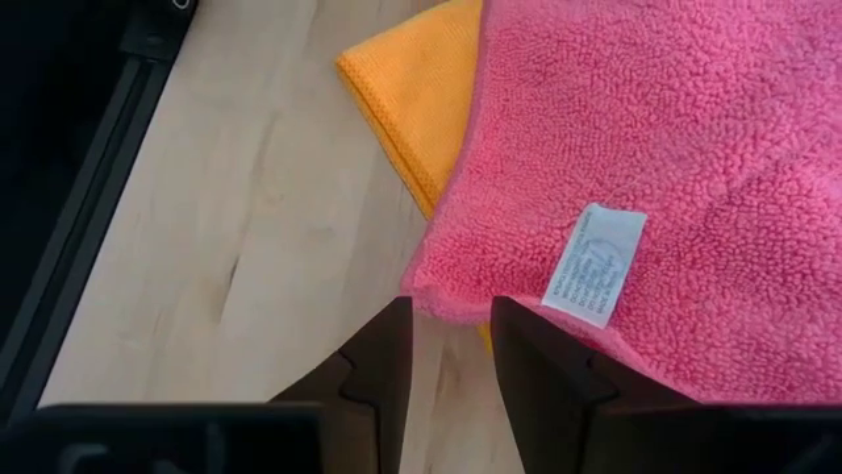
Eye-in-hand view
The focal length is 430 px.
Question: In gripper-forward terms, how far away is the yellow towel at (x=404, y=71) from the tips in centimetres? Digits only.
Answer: 12.5

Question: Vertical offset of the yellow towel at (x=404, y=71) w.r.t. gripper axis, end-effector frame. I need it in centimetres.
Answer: 5.9 up

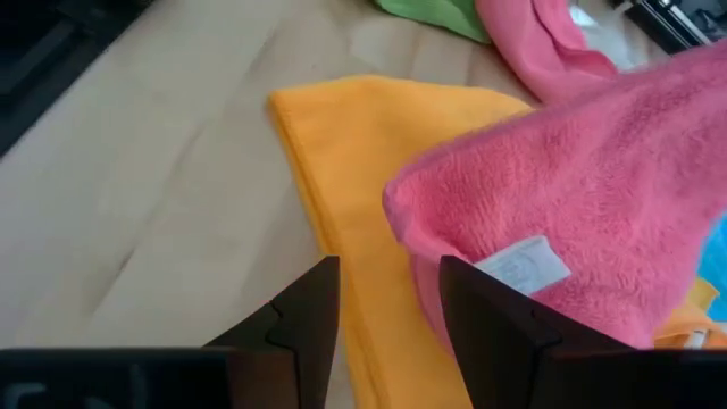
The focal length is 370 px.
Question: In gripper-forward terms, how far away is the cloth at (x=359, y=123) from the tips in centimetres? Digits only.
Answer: 12.5

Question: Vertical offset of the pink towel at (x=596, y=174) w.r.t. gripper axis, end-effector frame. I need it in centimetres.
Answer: 1.2 up

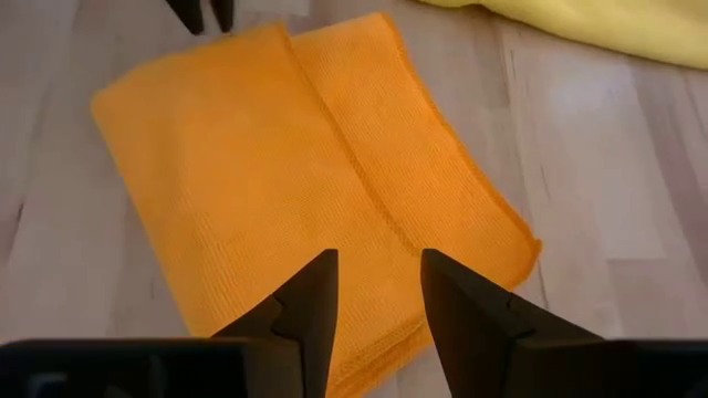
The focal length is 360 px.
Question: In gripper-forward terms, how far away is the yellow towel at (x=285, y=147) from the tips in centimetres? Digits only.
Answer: 11.4

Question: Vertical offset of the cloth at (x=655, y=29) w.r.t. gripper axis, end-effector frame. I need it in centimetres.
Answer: 8.4 up

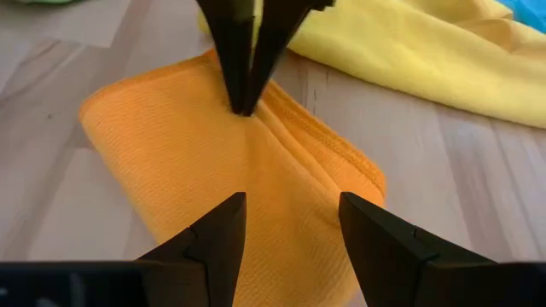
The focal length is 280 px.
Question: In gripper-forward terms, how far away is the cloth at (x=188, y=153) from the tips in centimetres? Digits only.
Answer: 4.4

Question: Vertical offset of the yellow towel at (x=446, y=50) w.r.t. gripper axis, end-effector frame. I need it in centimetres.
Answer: 5.7 up

